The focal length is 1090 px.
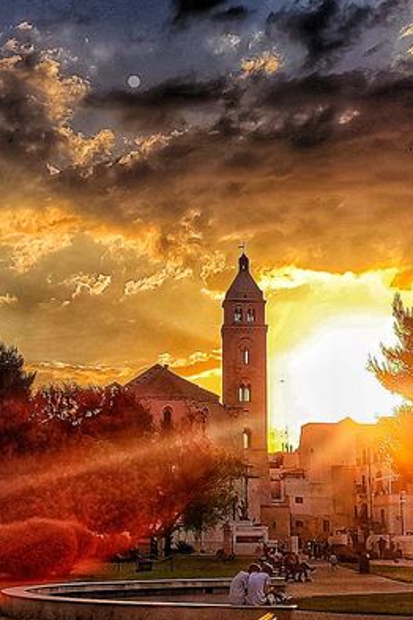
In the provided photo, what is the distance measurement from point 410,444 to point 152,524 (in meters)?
15.3

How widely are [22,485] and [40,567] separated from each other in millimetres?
8465

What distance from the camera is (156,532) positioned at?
57.4 meters

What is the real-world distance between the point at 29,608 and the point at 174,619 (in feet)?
13.5

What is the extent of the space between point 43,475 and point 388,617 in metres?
23.8

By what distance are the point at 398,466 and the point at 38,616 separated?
2041 cm

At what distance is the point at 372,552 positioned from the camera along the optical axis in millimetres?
65111

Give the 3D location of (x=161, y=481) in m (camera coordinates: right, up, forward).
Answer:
(-1.95, -7.57, 48.72)

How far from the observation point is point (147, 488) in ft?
153

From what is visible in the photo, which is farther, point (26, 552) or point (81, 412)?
point (81, 412)

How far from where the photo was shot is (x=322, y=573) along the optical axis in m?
45.8

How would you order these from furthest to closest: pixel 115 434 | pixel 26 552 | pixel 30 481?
pixel 115 434
pixel 30 481
pixel 26 552

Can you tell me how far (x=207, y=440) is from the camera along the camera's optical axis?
5956 cm

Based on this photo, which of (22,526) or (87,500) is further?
(87,500)

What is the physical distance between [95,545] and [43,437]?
26.7 feet

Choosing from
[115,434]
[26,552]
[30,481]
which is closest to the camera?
[26,552]

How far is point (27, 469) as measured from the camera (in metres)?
44.5

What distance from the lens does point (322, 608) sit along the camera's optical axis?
24.3 metres

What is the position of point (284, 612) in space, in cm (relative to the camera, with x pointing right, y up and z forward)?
(133, -511, 1859)

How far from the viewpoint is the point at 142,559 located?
4784 centimetres

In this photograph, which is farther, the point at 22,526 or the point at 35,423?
the point at 35,423

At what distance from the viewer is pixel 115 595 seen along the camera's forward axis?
27.1m

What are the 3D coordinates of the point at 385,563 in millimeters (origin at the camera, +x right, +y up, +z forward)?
(9268, -13142, 56465)
